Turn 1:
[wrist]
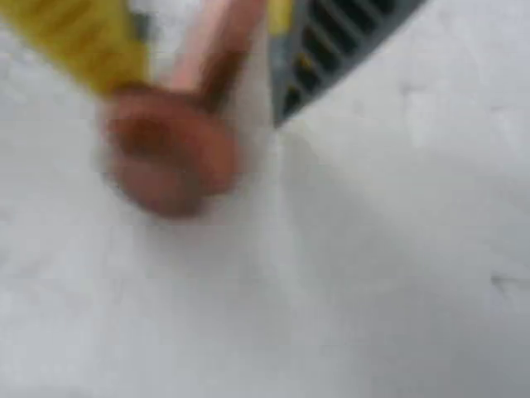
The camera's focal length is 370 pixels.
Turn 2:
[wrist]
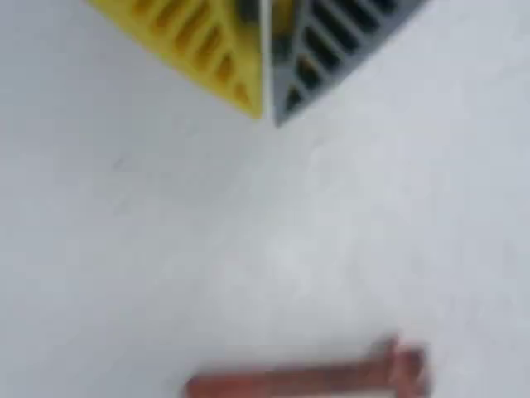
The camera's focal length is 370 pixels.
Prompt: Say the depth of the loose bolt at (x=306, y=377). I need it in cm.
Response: 19.0

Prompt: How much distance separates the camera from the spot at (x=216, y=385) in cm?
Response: 18.8

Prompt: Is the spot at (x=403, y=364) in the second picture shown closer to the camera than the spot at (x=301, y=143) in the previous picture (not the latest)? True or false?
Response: False

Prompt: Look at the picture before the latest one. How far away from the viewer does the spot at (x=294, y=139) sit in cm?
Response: 12.0

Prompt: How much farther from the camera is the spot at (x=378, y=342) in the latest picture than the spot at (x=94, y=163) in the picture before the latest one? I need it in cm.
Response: 6.7

